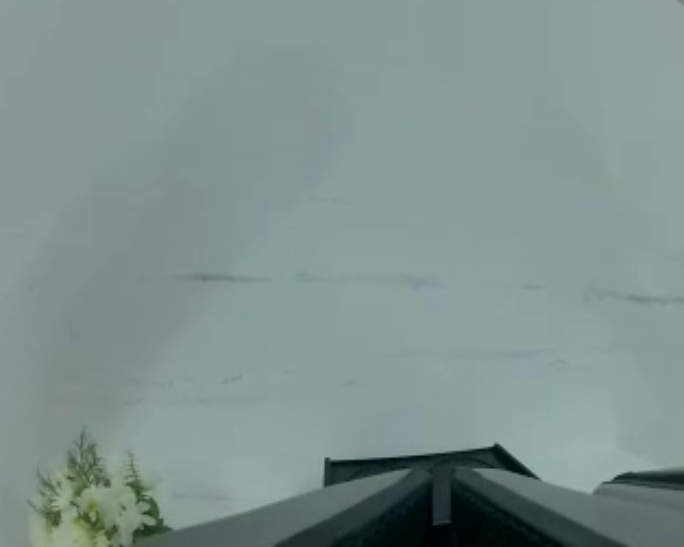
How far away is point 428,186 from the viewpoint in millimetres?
449

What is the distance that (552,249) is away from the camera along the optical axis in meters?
0.450

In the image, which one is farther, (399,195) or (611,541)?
(399,195)

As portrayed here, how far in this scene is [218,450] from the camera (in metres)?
0.410

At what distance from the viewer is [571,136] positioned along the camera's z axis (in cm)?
47.2

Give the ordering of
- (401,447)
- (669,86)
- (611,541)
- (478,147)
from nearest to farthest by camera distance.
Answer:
(611,541) → (401,447) → (478,147) → (669,86)

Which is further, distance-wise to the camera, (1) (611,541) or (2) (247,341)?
(2) (247,341)

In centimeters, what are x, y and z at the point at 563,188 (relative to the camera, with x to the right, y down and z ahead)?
(35.5, -15.4, 46.0)

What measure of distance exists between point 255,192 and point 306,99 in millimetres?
149

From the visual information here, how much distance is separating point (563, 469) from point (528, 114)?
24.65 inches

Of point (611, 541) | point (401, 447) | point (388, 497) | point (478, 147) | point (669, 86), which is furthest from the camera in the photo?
point (669, 86)

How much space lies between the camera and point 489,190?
0.453m

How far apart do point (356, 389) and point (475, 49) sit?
57.4 centimetres

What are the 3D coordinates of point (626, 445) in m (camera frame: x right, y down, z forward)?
(0.532, 0.333, 0.422)

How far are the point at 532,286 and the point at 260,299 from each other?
390 mm

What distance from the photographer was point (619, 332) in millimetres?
442

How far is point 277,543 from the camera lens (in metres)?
0.062

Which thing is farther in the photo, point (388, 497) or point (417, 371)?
point (417, 371)

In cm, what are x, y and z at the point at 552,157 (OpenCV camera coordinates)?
(33.6, -20.6, 46.5)

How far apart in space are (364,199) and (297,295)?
6.03 inches

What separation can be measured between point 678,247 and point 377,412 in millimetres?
707

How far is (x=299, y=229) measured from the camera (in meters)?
0.437

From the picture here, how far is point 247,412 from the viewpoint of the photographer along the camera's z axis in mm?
416
